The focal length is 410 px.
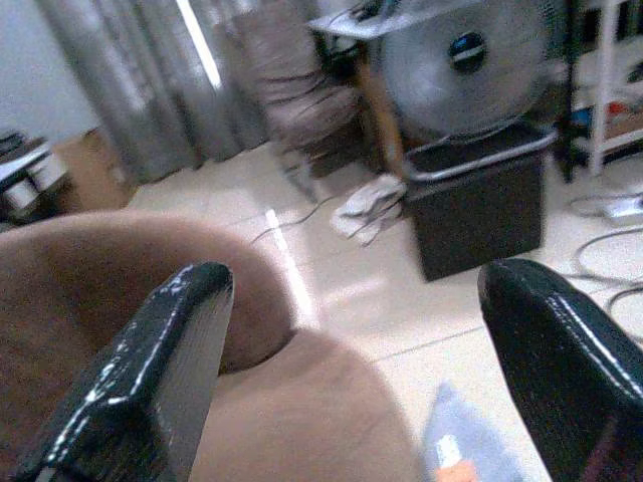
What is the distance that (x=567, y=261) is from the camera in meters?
1.135

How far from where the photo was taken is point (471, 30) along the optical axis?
0.974 m

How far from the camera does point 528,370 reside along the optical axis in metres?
0.077

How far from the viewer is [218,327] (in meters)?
0.090

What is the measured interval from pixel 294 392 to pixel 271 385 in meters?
0.046

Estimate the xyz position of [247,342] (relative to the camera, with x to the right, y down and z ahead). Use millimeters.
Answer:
(-123, 166, 666)

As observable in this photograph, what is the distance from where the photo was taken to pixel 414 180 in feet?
3.667

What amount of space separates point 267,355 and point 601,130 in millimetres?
1289

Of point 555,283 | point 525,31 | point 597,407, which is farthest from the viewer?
point 525,31

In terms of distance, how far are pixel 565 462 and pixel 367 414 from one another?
0.531 metres

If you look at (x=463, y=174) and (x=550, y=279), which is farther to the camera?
(x=463, y=174)

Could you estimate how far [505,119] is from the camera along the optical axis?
1.082m

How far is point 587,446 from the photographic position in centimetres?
6.3

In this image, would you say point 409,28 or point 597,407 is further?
point 409,28

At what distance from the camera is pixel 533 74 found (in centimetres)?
101.9

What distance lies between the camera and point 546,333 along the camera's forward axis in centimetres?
7.2

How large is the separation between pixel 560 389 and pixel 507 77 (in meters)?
1.127

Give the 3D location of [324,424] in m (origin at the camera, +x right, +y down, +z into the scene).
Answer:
(0.001, 0.247, 0.552)

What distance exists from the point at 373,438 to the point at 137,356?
1.745ft

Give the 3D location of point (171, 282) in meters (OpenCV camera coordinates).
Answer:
(-0.033, 0.009, 0.088)

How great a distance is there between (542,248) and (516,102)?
0.435m

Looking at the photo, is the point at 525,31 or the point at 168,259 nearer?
the point at 168,259

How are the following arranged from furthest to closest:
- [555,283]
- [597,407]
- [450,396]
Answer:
[450,396] → [555,283] → [597,407]
